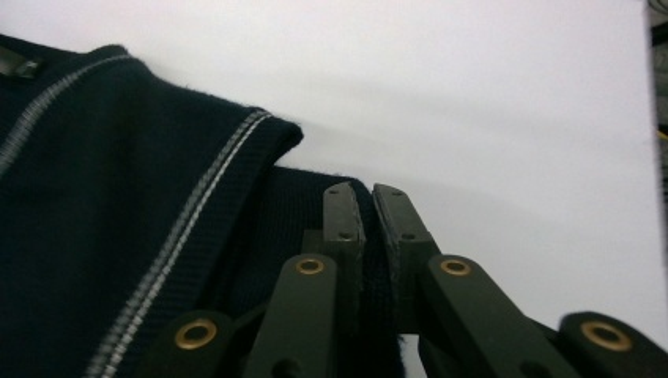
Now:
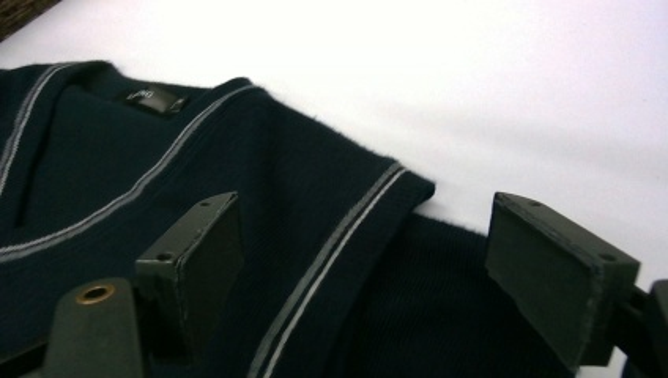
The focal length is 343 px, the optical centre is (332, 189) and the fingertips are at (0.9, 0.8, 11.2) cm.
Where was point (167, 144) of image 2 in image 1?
[13, 118]
